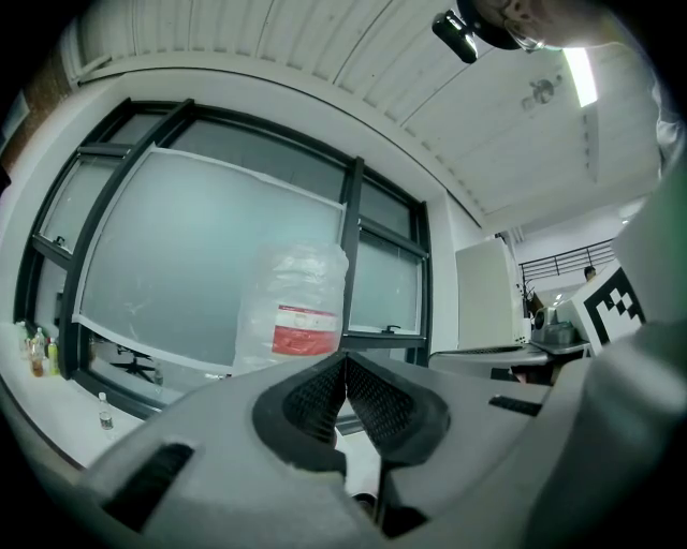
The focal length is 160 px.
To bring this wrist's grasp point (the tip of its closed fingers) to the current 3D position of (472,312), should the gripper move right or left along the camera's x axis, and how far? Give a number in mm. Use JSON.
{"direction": "right", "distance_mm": 950}

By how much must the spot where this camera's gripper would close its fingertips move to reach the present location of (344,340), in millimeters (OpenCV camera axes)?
(-7, 334, 800)

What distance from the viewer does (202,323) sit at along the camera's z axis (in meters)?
0.633

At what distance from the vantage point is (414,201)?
5.445ft

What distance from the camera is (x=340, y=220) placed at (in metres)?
1.139

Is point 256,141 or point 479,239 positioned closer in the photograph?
point 256,141

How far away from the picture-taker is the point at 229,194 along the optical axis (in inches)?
30.88

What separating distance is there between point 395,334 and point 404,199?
1374 millimetres

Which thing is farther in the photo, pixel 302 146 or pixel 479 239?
pixel 479 239

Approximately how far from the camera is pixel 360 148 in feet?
3.867

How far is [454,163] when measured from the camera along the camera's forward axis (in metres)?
1.365

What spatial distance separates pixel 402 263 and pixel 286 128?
1512 mm

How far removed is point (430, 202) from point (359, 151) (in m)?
0.953

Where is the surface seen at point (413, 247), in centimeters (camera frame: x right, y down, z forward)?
(61.2, -24.0, 134.5)

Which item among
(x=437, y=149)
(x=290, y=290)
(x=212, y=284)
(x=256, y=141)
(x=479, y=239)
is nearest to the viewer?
(x=290, y=290)

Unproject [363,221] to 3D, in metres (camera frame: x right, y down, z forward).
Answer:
(0.139, -0.378, 1.116)

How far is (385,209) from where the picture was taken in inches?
59.67

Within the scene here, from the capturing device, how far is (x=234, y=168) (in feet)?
2.667

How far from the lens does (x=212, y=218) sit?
723 millimetres

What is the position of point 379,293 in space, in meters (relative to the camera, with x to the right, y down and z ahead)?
(0.263, 0.140, 1.179)

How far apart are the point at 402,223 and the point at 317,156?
3.456 feet

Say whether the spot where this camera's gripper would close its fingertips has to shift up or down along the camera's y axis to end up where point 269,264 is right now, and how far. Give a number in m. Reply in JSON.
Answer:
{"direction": "up", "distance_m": 0.074}

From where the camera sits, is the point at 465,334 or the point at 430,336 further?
the point at 430,336

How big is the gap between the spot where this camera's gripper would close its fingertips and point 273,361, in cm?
24.4

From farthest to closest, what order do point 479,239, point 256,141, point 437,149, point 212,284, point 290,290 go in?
1. point 479,239
2. point 437,149
3. point 256,141
4. point 212,284
5. point 290,290

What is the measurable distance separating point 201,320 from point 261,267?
657 mm

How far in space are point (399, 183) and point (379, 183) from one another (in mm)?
229
